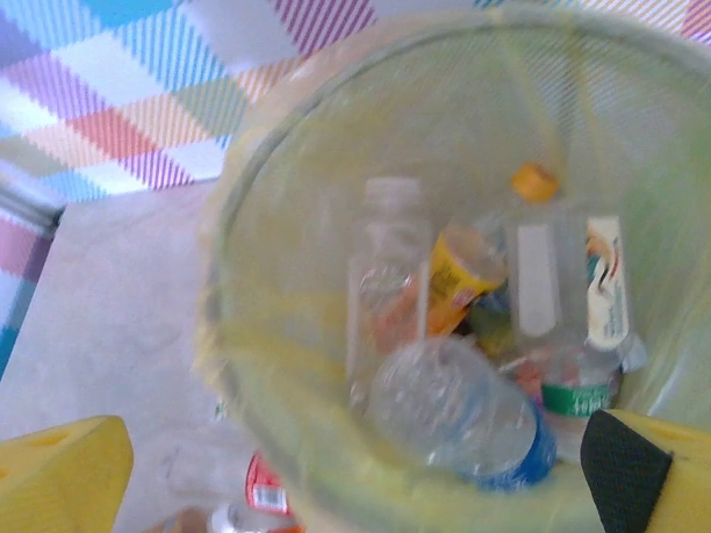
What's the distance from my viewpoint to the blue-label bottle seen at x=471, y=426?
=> About 21.4 cm
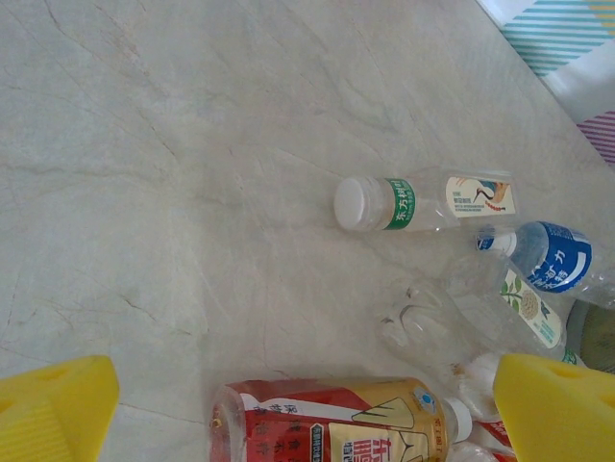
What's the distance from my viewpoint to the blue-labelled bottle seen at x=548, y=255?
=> About 33.7 cm
